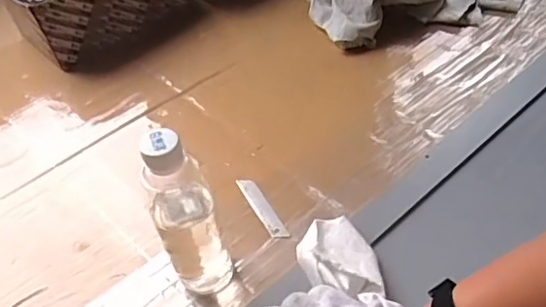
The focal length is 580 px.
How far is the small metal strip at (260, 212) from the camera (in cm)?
65.3
